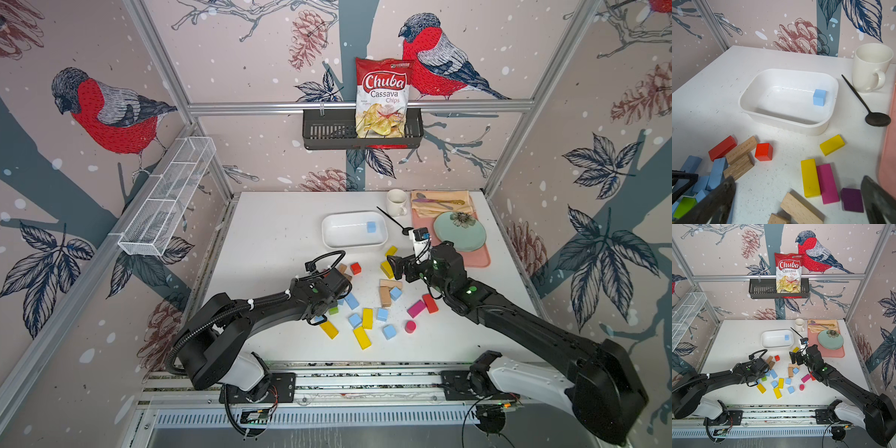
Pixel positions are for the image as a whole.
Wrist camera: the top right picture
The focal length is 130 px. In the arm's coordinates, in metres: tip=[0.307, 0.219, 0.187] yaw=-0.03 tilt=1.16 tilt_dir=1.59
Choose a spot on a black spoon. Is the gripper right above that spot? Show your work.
Black spoon: at (877, 119)
Going straight down, the gripper lands at: (811, 206)
Offset right in the image ≈ 0.161 m
Offset up in the image ≈ 0.149 m
Image right, in the arm's axes = (cos(yaw), sin(yaw)) = (cos(-0.03), sin(-0.03)) = (1.000, -0.030)
Image up, in the arm's axes = (-sin(yaw), cos(yaw)) = (0.030, 1.000)
Move = offset right · image right + offset up · image up = 0.161 · (1.000, -0.030) + 0.149 · (0.030, 1.000) = (0.165, 0.144) m
Goal = tip + move = (0.307, 0.219) + (0.165, 0.144) = (0.472, 0.363) m
Length of the move = √(0.165² + 0.144²) = 0.219 m
Lined up (within 0.02 m)? 0.219 ≥ 0.02, so no
